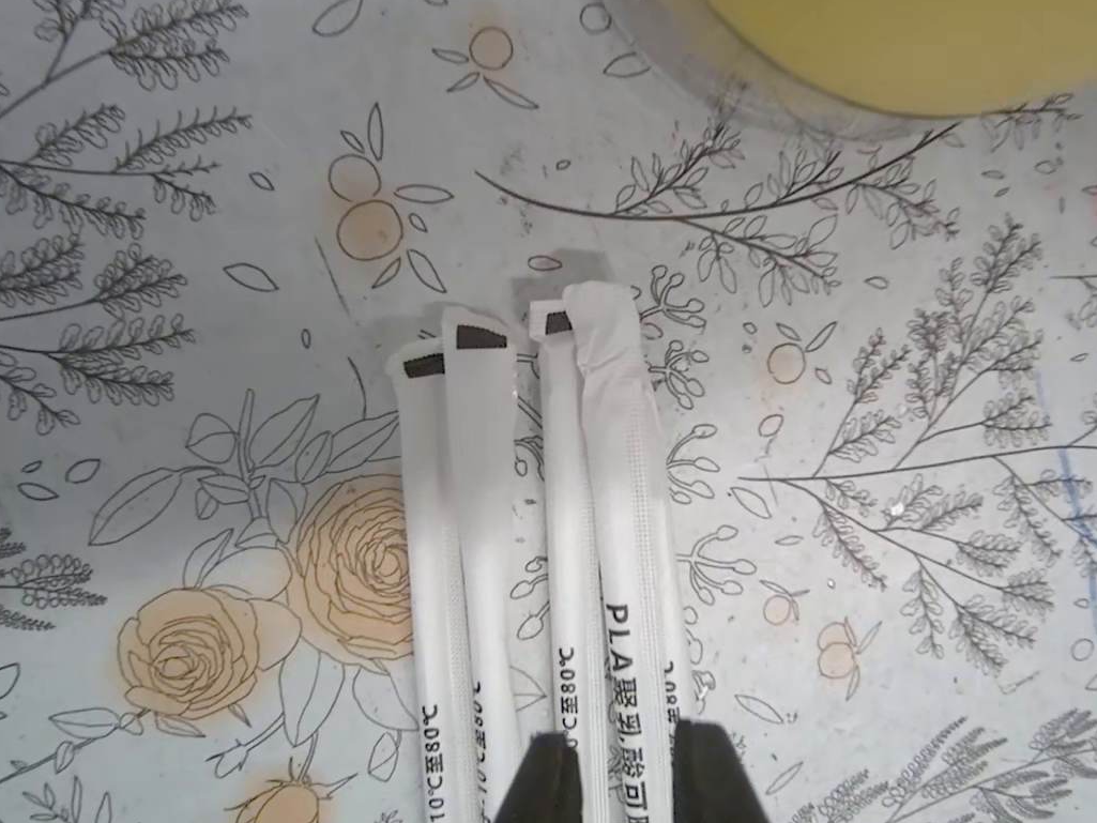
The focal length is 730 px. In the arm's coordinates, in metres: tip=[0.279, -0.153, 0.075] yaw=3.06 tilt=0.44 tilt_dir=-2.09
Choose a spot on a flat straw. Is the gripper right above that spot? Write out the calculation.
Flat straw: pixel (622, 570)
Spot straight below the gripper: (562, 575)
Error right in the picture: about 0.013 m
Error up in the picture: about 0.000 m
Picture right, in the arm's axes = (cos(yaw), sin(yaw)) = (cos(3.06), sin(3.06)) = (-0.997, 0.082)
Picture up, in the arm's axes = (-sin(yaw), cos(yaw)) = (-0.082, -0.997)
Move = error right * picture right + error up * picture up = 0.013 * (-0.997, 0.082) + 0.000 * (-0.082, -0.997) = (-0.013, 0.001) m
Goal = tip + move = (0.279, -0.153) + (-0.013, 0.001) = (0.266, -0.152) m
Distance to move = sqrt((-0.013)^2 + 0.001^2) = 0.013 m
Lined up (within 0.02 m)? 0.013 < 0.02, so yes
